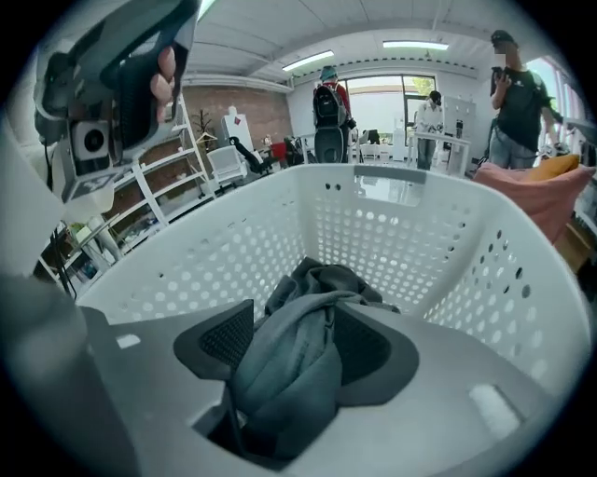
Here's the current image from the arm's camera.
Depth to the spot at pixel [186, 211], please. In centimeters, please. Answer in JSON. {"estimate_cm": 213.7}
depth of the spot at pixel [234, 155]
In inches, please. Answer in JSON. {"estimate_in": 74.0}
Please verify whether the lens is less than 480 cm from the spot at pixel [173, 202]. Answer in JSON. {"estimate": true}
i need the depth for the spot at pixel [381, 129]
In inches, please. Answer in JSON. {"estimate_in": 126.9}
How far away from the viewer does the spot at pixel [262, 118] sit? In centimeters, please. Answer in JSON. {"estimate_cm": 340.8}
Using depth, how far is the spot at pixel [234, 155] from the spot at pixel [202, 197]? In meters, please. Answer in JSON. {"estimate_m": 0.994}
